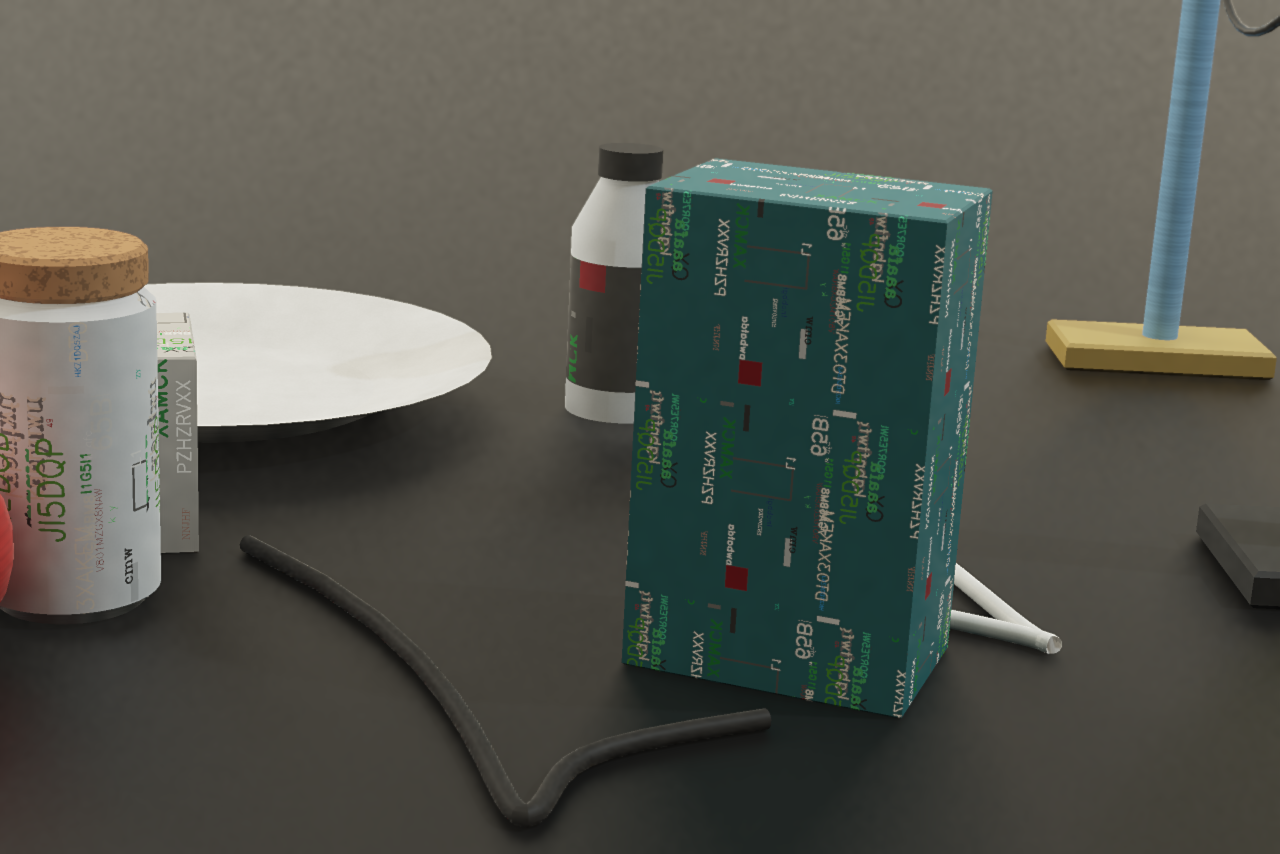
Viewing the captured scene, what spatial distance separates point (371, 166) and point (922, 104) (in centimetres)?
72.6

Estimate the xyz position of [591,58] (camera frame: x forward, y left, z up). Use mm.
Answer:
(2378, 55, 419)

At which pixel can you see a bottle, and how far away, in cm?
(608, 285), 96.5 cm

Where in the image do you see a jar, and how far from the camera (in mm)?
(78, 423), 692 mm

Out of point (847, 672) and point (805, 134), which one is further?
point (805, 134)

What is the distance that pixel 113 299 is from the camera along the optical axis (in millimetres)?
693

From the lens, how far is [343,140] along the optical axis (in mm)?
1735

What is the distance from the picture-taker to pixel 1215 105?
224.7cm

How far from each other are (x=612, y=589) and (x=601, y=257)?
23.4 cm

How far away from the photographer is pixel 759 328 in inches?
25.94

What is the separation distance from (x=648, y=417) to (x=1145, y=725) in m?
0.19

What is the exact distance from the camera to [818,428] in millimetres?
660

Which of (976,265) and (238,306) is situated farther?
(238,306)

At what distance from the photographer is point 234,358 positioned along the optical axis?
104.5cm

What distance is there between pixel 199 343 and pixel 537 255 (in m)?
0.32

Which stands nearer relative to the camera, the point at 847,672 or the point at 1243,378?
the point at 847,672

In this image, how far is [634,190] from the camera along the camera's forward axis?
37.90 inches

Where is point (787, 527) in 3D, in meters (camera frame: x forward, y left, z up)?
(0.673, -0.047, -0.032)

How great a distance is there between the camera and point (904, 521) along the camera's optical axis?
658mm
